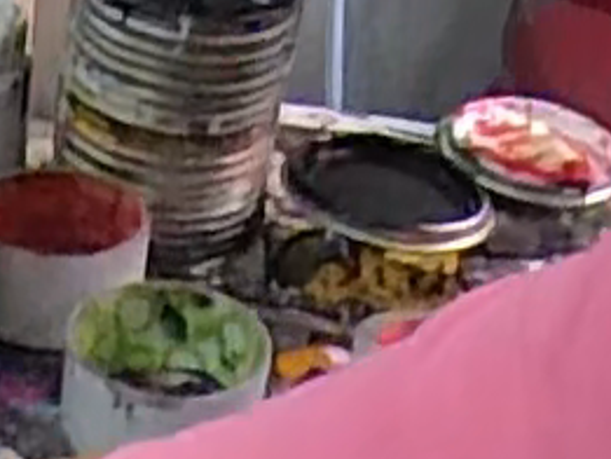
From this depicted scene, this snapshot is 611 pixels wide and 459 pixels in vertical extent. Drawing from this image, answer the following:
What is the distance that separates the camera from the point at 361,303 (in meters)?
0.729

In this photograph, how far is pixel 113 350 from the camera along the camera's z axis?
65.4 centimetres

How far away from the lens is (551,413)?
25.5 cm

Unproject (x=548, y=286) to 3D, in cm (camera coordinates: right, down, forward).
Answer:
(4.2, 1.0, 27.8)

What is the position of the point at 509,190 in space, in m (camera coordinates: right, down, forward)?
(0.112, -0.021, 0.874)

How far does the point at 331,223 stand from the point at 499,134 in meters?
0.233

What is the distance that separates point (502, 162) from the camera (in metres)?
0.892

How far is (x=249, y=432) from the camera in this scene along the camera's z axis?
0.946ft

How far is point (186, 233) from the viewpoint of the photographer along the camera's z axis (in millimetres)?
738

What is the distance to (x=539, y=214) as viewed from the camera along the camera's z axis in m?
0.883

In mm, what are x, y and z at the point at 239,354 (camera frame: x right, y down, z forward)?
(-28, 54, 663)

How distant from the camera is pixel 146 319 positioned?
654mm

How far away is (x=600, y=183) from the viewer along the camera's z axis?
90.2cm
